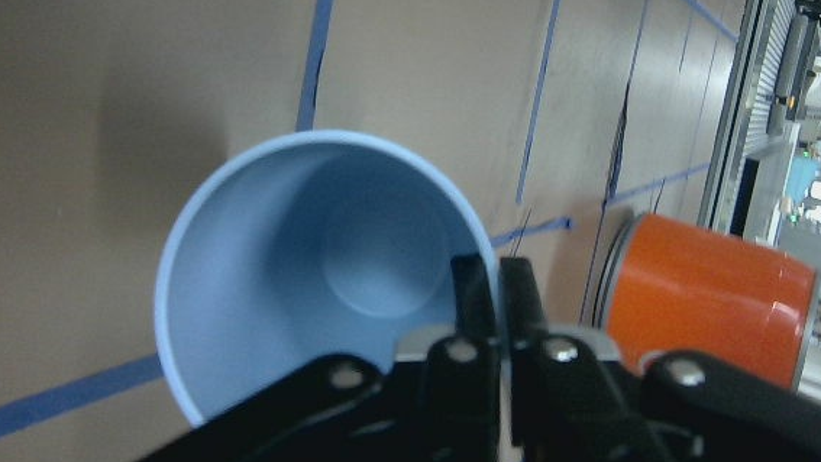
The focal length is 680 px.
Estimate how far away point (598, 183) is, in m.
0.664
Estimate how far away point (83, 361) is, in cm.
21.3
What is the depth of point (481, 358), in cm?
11.0
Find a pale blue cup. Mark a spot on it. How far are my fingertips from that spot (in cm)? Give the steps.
Where the fingertips would meet: pixel (493, 295), depth ≈ 15.9 cm
Pale blue cup: pixel (312, 249), depth ≈ 20.9 cm
Ahead = object depth - fingertip depth = 20.9 - 15.9 = 5.0 cm
Right of the fingertips ≈ -5.2 cm
Down from the fingertips ≈ -0.2 cm
Distance = √(ahead² + right² + down²) = √(5.0² + (-5.2)² + (-0.2)²) = 7.2 cm
